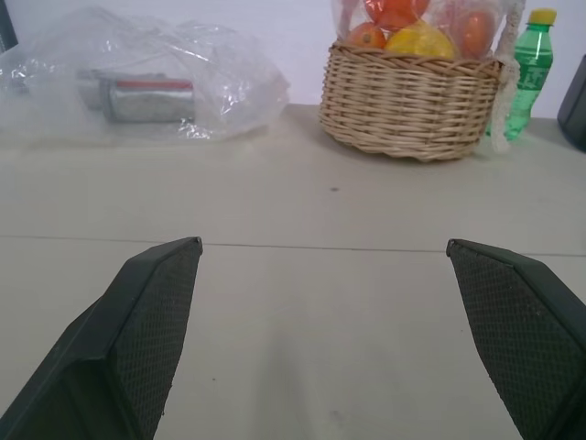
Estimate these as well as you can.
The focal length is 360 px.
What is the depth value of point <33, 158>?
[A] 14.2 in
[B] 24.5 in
[A]
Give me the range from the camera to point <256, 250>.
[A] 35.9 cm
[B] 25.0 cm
[B]
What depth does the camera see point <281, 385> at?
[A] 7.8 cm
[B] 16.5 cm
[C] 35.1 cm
[B]
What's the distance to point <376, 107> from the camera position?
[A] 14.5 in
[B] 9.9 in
[A]
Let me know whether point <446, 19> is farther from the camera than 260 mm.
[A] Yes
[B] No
[A]
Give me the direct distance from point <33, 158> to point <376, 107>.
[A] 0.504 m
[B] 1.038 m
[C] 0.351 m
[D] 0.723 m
[C]
